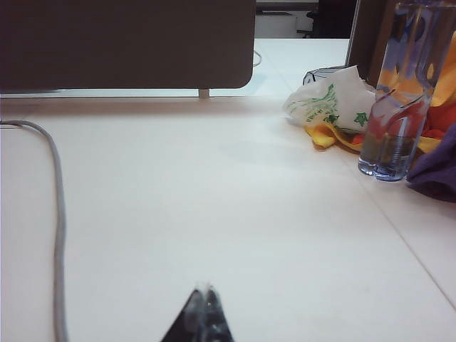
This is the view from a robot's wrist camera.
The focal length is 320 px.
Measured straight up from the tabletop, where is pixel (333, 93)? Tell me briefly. It's 7.6 centimetres up.
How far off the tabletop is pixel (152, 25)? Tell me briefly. It's 14.4 centimetres up.
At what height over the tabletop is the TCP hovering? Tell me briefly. The drop is 14.6 centimetres.
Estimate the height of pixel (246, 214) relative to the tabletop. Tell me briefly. It's 0.0 centimetres up.
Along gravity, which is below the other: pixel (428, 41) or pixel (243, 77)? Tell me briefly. It's pixel (243, 77).
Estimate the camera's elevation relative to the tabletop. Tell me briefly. The camera is at 22.7 centimetres.
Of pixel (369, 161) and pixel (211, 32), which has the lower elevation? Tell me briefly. Pixel (369, 161) is lower.
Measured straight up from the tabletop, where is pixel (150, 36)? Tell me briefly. It's 12.7 centimetres up.
